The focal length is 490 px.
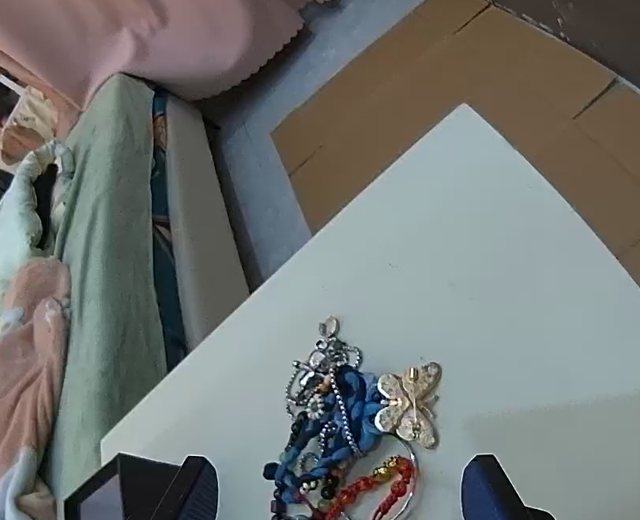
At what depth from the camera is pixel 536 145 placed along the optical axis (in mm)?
758

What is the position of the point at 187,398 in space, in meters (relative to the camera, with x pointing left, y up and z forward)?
(0.102, -0.104, 0.352)

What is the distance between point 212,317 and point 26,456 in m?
0.37

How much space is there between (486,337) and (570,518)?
0.297ft

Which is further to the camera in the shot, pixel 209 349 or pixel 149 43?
pixel 149 43

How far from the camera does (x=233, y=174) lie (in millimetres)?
1414

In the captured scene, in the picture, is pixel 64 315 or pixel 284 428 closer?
pixel 284 428

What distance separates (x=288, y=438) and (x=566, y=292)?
0.556 feet

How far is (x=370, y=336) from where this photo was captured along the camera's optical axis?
261mm

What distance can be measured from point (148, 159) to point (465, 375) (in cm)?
96.2

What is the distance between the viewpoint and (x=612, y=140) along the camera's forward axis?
661 millimetres

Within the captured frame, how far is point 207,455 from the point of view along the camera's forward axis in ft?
1.02

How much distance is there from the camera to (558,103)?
2.503 ft

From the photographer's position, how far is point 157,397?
1.258 feet

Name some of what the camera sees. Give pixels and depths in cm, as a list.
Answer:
- gold butterfly brooch [412,406]: 21.5 cm

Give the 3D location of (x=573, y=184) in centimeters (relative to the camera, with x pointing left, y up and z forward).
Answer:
(-38.9, 13.0, 68.1)

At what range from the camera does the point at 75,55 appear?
1.31 m

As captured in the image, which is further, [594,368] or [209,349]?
[209,349]
